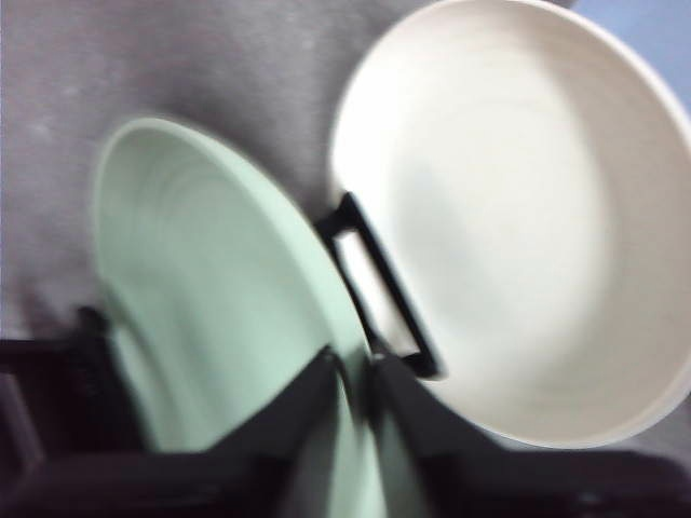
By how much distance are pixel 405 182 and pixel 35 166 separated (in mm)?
237

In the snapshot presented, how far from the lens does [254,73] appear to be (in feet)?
1.147

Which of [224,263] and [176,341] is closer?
[224,263]

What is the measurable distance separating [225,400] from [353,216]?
112 mm

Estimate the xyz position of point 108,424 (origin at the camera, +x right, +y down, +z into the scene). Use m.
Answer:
(-0.130, 0.088, 0.261)

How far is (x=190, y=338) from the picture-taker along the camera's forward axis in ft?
0.754

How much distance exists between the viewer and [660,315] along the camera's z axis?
0.172 meters

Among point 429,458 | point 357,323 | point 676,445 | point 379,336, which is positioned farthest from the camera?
point 676,445

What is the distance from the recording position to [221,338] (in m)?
0.212

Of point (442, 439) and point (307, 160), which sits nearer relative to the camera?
point (442, 439)

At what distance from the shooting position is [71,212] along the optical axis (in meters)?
0.312

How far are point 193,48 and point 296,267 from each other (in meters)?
0.266

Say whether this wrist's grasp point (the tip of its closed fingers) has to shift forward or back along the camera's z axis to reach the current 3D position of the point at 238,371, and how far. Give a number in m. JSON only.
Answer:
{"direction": "forward", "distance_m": 0.077}

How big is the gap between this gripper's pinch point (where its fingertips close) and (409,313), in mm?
120

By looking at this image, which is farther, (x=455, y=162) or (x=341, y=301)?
(x=455, y=162)

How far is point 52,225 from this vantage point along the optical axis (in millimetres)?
309

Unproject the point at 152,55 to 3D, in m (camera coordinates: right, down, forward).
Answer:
(-0.140, -0.142, 0.343)

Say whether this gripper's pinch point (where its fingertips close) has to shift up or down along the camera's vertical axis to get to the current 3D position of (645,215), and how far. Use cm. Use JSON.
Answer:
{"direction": "up", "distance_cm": 4.2}

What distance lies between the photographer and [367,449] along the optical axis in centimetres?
12.4

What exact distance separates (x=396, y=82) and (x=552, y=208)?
96 millimetres

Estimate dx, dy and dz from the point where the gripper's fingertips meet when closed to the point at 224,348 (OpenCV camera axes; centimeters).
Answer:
(-5.6, 1.2, 8.0)

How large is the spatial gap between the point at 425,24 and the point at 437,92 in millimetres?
35

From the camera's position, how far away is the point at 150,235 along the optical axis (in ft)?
0.732

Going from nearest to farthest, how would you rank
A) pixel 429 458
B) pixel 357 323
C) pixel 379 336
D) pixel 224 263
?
pixel 429 458, pixel 357 323, pixel 224 263, pixel 379 336

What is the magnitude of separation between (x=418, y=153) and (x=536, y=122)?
0.072 m

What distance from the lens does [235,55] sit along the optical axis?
35.1cm

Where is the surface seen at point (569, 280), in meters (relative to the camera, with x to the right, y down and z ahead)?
(0.093, 0.009, 0.211)
